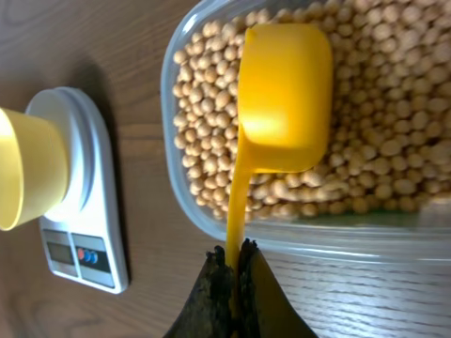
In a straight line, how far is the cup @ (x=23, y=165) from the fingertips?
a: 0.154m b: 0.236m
b
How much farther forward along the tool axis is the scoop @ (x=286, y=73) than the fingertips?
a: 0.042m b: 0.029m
a
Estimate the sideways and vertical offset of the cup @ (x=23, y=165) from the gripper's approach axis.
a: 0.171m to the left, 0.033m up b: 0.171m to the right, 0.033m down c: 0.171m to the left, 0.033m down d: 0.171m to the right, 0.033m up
c
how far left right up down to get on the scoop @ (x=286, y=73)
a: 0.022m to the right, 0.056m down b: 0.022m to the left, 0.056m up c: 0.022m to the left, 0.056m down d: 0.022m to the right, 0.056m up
d
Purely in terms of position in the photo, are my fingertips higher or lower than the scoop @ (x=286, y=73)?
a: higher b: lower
b
